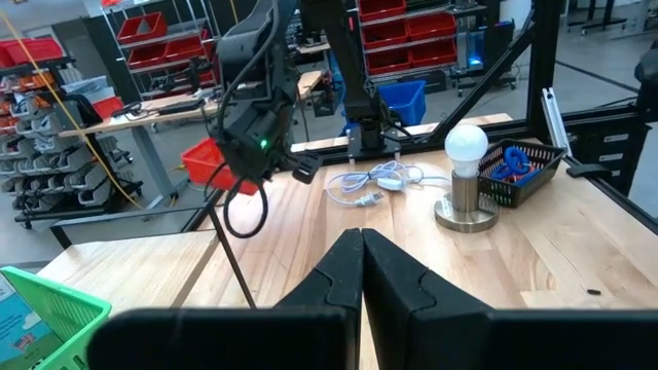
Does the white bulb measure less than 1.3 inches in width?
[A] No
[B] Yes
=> A
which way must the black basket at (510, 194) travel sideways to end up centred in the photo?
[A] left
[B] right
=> A
